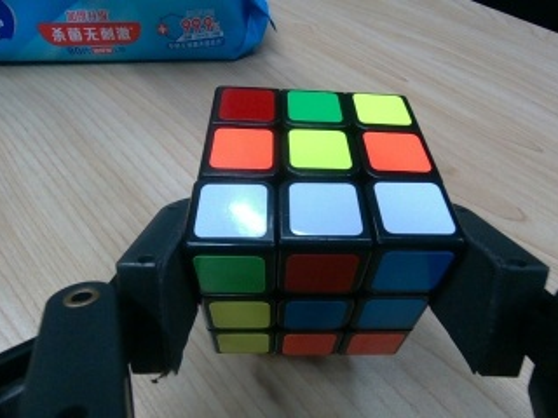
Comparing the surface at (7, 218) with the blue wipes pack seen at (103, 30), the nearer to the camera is the surface at (7, 218).
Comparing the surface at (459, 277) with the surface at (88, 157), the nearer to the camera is the surface at (459, 277).
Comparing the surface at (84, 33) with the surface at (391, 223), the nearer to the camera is the surface at (391, 223).
